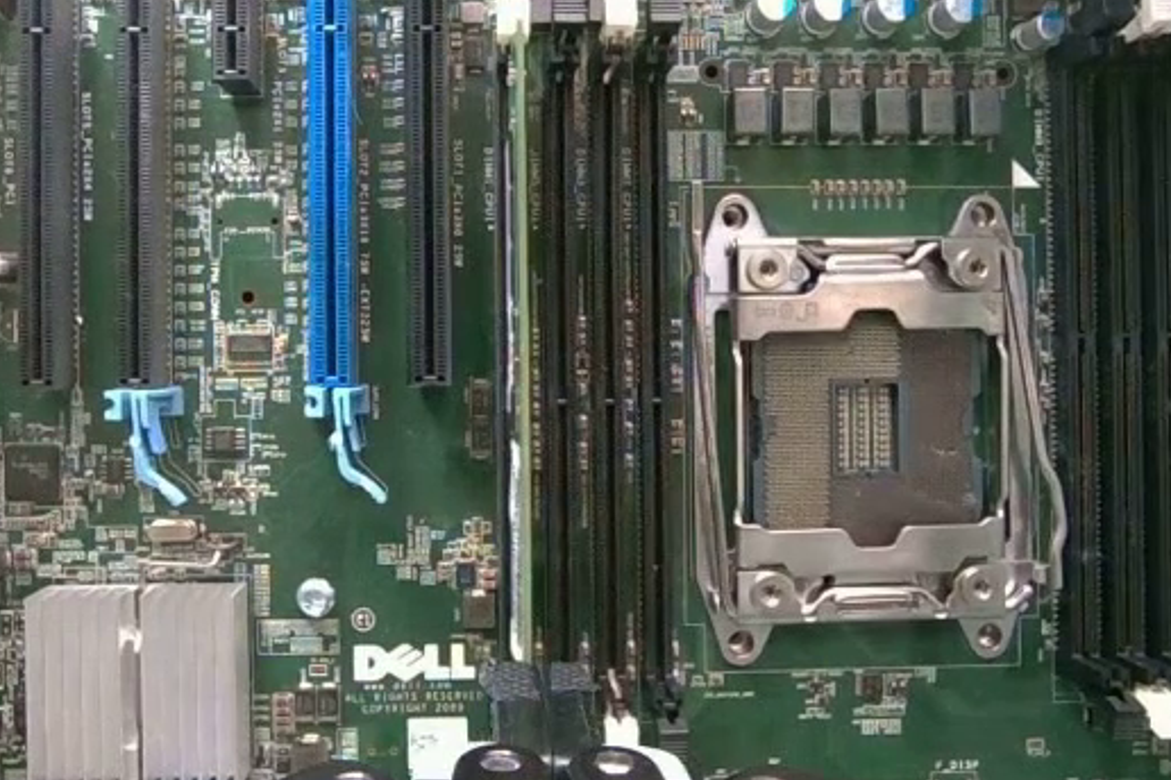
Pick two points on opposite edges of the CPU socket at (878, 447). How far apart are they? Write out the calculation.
Real size ≈ 8.4 cm
Edge pixels: (876, 238), (881, 619)
Size in the image = sqrt((881 - 876)^2 + (619 - 238)^2) = 381 px
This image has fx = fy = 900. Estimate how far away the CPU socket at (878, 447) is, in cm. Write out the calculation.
Depth = focal length * real size / size in the image = 900 * 8.4 / 381 = 19.8 cm
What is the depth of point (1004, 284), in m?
0.199
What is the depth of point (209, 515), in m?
0.196
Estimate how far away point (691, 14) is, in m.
0.200
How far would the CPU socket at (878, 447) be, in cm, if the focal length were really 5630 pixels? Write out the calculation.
Depth = focal length * real size / size in the image = 5630 * 8.4 / 381 = 124.1 cm
